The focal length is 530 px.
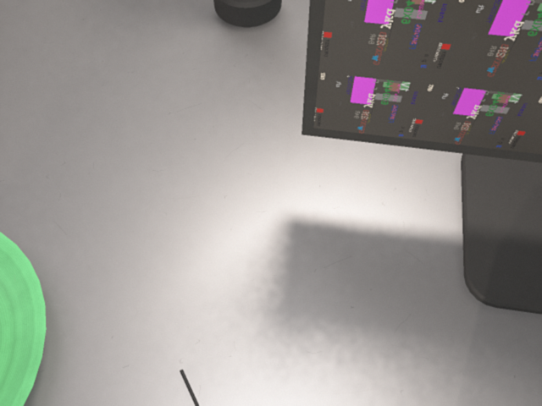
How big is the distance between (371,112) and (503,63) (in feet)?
0.30

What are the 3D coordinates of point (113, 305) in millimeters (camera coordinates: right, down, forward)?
(-132, 87, 448)

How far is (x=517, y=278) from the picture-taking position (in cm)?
44.6

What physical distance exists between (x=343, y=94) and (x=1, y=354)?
13.07 inches

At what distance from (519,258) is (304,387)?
0.702ft

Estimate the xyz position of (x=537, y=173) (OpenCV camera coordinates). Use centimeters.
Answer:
(24.9, -2.7, 49.7)

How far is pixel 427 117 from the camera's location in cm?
37.3

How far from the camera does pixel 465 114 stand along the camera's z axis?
36.5cm

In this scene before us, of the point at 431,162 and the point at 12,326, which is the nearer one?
the point at 12,326

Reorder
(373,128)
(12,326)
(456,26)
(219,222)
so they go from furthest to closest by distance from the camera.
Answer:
(219,222) > (12,326) > (373,128) > (456,26)

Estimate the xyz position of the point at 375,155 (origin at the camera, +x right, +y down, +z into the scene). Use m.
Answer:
(0.103, -0.047, 0.522)

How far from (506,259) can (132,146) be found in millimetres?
364

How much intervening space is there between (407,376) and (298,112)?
10.91 inches

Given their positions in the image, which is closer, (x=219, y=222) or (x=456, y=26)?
(x=456, y=26)

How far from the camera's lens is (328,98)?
0.37 metres

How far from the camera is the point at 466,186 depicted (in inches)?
19.35

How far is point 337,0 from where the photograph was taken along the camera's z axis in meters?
0.30

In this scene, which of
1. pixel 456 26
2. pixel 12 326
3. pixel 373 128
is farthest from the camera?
pixel 12 326

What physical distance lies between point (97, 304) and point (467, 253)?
12.52 inches

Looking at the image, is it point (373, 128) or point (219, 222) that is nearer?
point (373, 128)

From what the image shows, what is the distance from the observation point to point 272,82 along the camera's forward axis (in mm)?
572

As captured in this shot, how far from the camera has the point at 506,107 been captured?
353 mm

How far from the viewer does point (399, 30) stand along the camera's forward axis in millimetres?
312
